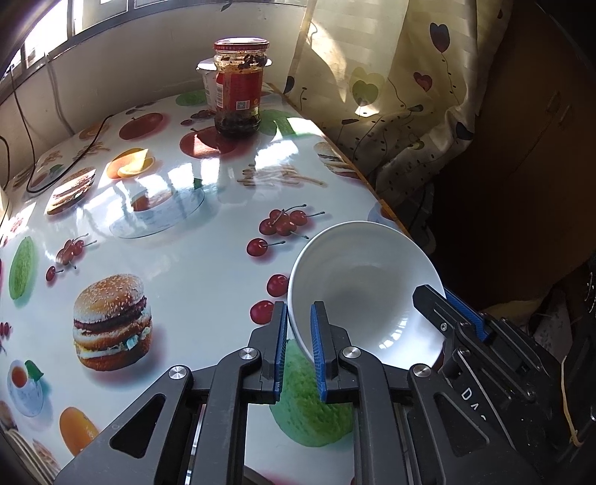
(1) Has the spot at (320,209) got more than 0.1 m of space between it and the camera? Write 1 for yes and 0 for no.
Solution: 1
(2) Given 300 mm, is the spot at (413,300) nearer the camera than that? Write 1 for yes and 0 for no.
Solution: 1
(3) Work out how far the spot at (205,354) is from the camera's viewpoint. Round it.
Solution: Close to 15 cm.
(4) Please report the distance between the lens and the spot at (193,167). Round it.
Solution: Around 24 cm.
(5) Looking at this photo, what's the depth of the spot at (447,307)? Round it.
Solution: Around 12 cm.
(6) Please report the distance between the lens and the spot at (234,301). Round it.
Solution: It's roughly 17 cm from the lens.
